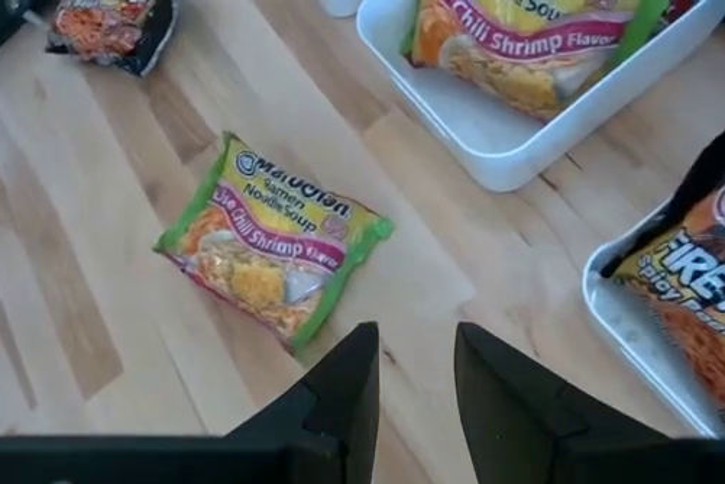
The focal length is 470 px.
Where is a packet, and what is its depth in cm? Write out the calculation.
Position in the image: (269, 239)
Edges: (233, 302), (310, 181)
Span in the image = √((310 - 233)² + (302 - 181)²) = 143 px
True span ≈ 9.7 cm
Distance from the camera = focal length · true span / span in the image = 470 · 9.7 / 143 = 31.9 cm
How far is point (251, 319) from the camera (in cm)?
35.4
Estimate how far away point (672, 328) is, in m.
0.236
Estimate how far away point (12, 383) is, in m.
0.410
